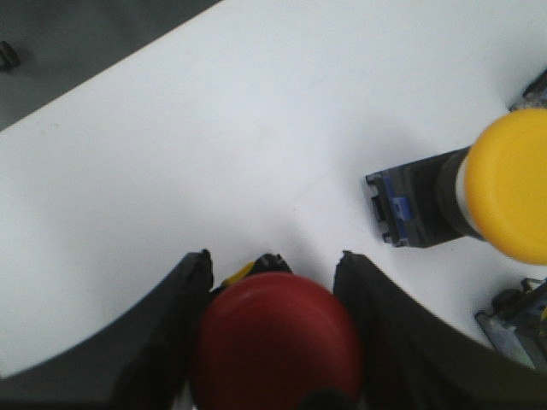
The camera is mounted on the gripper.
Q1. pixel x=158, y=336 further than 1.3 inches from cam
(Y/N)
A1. Y

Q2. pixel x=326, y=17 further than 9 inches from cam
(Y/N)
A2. N

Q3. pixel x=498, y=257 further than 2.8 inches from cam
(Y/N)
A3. Y

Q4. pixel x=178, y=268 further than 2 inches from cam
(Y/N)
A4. Y

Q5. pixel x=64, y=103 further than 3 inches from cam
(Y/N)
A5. Y

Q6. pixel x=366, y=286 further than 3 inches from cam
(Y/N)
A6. Y

